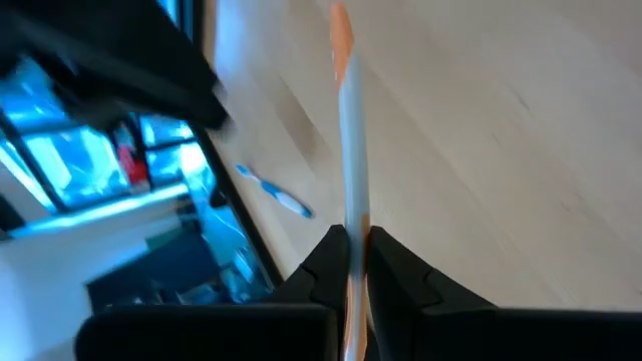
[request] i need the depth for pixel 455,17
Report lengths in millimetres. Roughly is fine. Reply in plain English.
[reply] Pixel 455,17 lies at roughly 180 millimetres from the camera.
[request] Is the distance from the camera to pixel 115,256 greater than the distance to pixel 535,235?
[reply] Yes.
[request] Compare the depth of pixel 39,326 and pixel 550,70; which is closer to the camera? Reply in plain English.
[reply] The nearer to the camera, of pixel 39,326 and pixel 550,70, is pixel 550,70.
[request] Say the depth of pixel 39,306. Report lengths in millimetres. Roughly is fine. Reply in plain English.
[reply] The picture puts pixel 39,306 at a depth of 3818 millimetres.
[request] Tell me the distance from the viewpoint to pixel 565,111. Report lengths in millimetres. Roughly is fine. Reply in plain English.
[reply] The picture puts pixel 565,111 at a depth of 151 millimetres.
